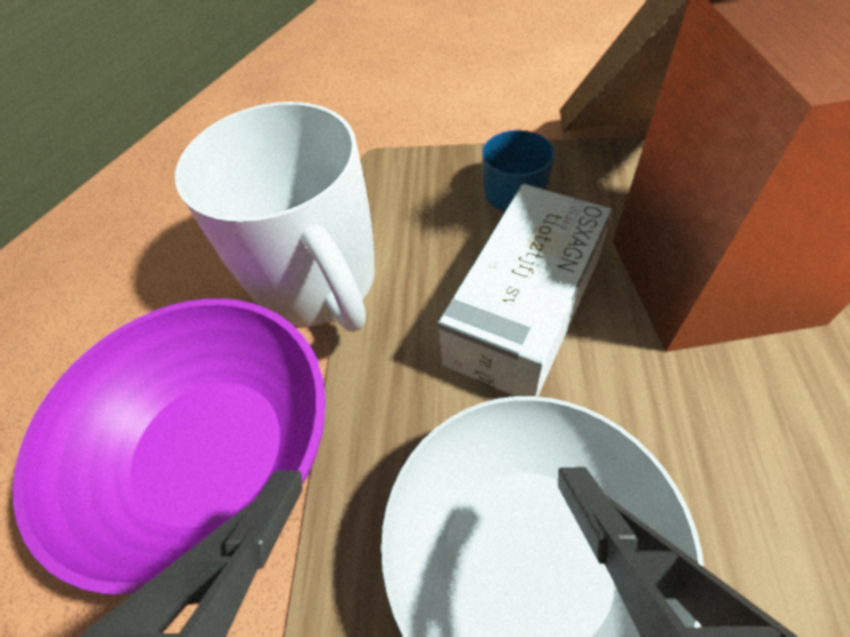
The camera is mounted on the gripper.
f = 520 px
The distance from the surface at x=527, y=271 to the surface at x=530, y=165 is 4.3 inches.
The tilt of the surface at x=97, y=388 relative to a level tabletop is 56 degrees.
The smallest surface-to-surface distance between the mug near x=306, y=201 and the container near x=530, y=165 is 2.7 inches.
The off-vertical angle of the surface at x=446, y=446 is 24 degrees.
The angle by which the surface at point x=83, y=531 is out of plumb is 40 degrees.
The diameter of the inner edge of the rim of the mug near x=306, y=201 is 2.8 inches.
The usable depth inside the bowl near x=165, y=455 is 1.1 inches.
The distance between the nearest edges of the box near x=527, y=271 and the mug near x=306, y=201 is 1.2 inches.
